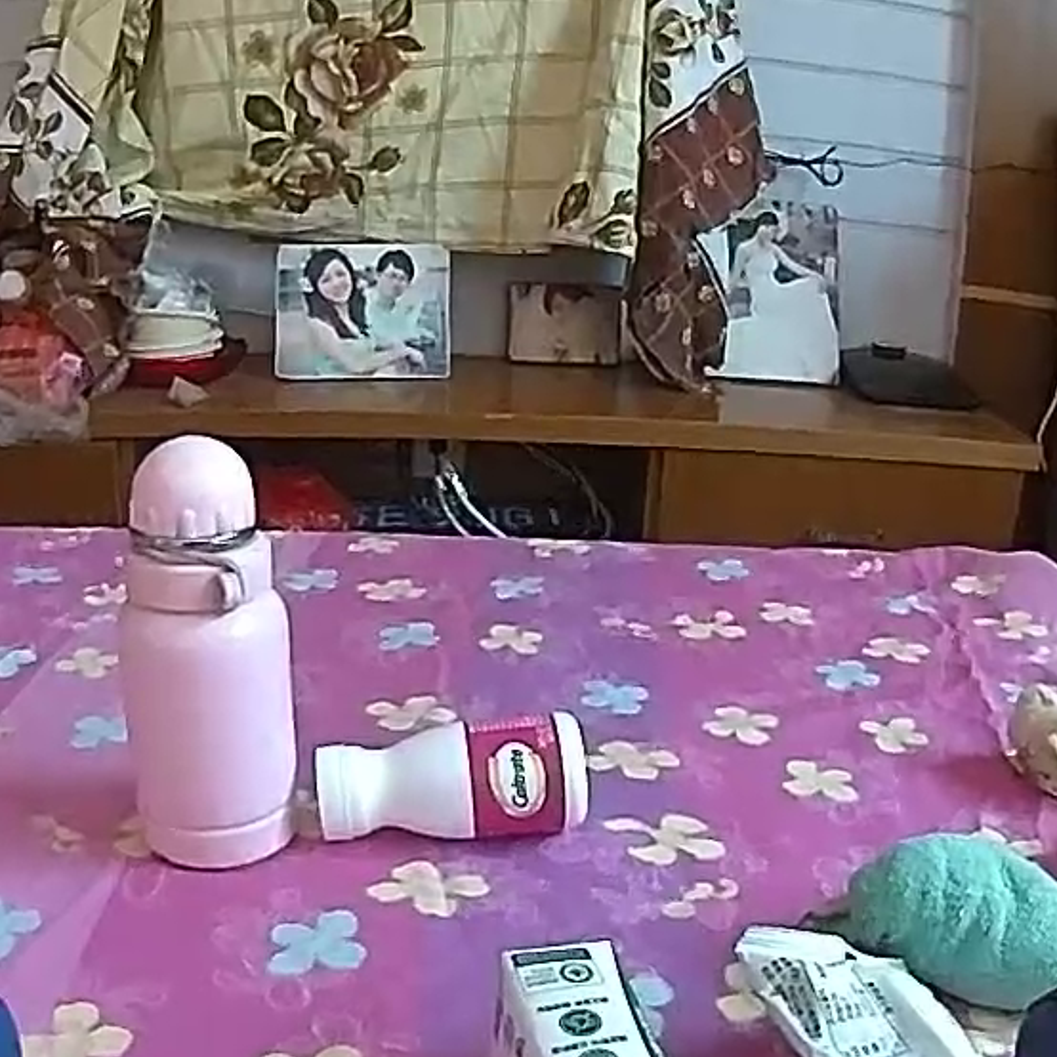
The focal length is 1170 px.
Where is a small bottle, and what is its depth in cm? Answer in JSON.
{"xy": [453, 781], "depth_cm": 46.8}
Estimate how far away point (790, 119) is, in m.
1.62
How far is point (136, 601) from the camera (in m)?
0.43
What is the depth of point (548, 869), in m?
0.47
